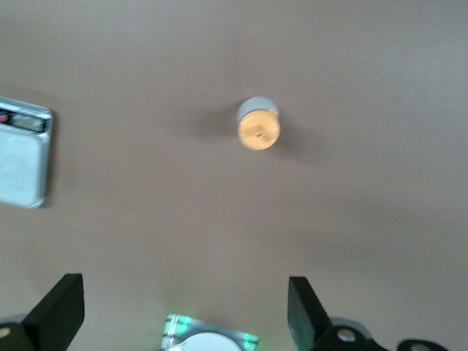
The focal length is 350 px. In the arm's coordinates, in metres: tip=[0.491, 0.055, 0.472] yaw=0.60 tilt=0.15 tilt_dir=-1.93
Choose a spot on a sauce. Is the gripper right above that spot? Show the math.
Sauce: pixel (260, 122)
Going straight down, the gripper lands at: (235, 136)
Gap right in the picture ≈ 0.040 m
Gap up in the picture ≈ 0.041 m
Picture right, in the arm's axes = (cos(yaw), sin(yaw)) = (cos(0.60), sin(0.60)) = (0.825, 0.565)
Picture up, in the arm's axes = (-sin(yaw), cos(yaw)) = (-0.565, 0.825)
Move = gap right × picture right + gap up × picture up = 0.040 × (0.825, 0.565) + 0.041 × (-0.565, 0.825) = (0.010, 0.056) m
Target = tip + move = (0.491, 0.055) + (0.010, 0.056) = (0.501, 0.111) m
Length of the move = √(0.010² + 0.056²) = 0.057 m
Lined up (within 0.02 m)? 0.057 ≥ 0.02, so no
